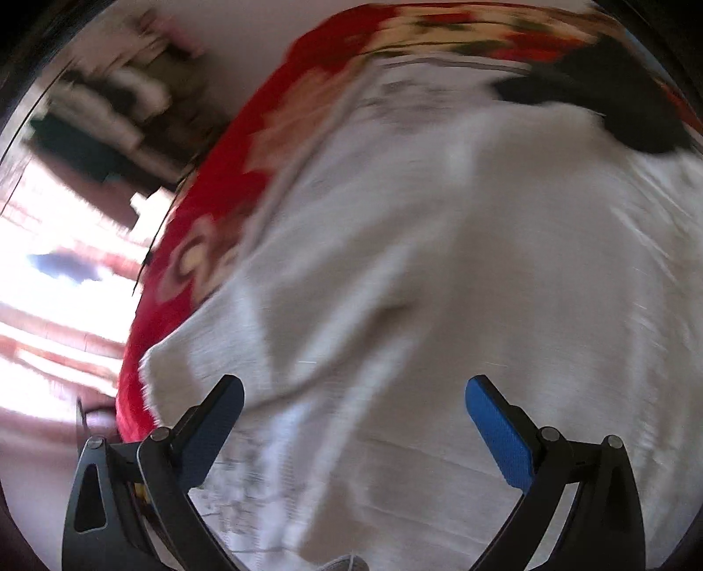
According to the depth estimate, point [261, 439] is 21.7cm from the camera.
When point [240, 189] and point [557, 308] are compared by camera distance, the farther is point [240, 189].
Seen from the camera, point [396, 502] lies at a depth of 15.3cm.
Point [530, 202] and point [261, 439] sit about 32.6cm from each other.
